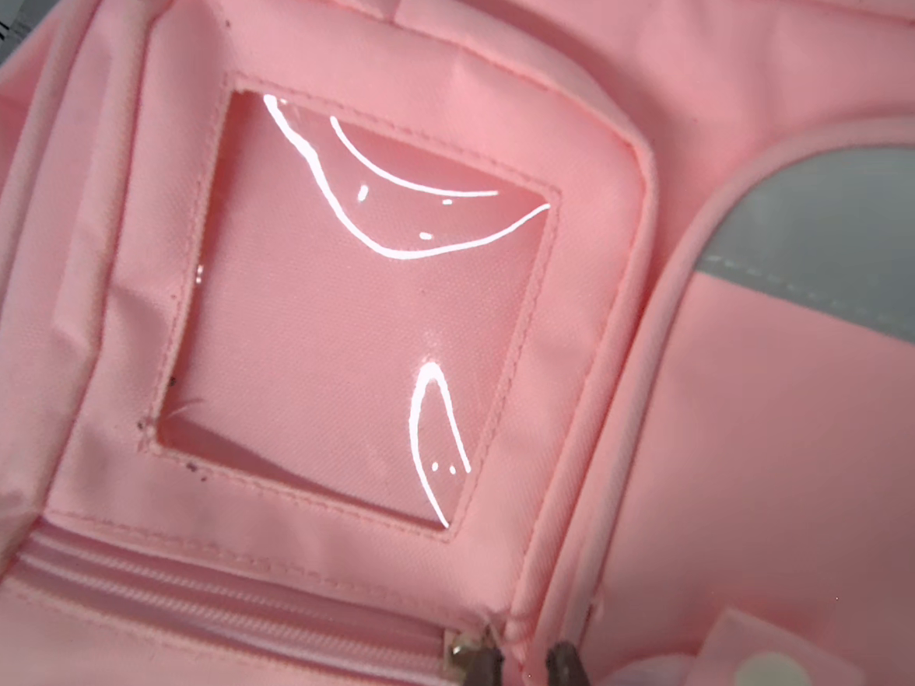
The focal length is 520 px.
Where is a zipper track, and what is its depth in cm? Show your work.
Position in the image: (338, 636)
Opposite edges: (16, 556), (444, 666)
Size in the image = sqrt((444 - 16)^2 + (666 - 556)^2) = 442 px
Physical size ≈ 9.5 cm
Depth = focal length * physical size / size in the image = 520 * 9.5 / 442 = 11.2 cm
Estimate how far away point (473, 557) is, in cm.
10.7
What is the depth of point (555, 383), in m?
0.103
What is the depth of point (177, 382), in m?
0.112
